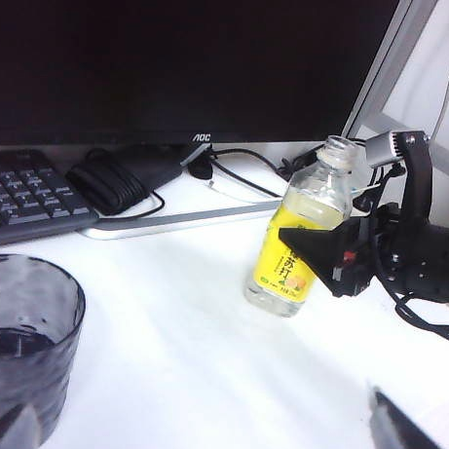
Would the centre of the photo get closer to the cup at [1, 336] if the cup at [1, 336] were nudged slightly leftward? no
A person stands in front of the camera, facing it. Which of their hands, right or left, is nearer to the cup at [1, 336]? right
